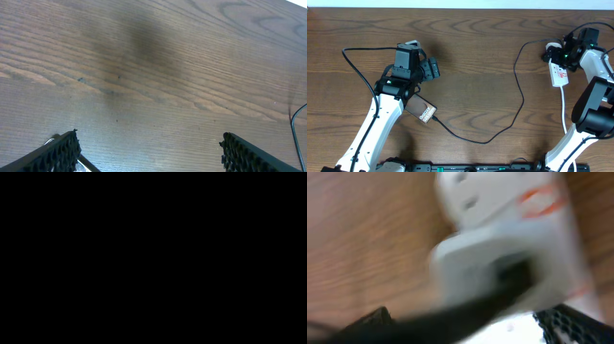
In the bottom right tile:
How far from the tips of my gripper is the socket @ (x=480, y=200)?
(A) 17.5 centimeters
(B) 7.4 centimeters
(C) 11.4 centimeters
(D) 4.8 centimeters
(B) 7.4 centimeters
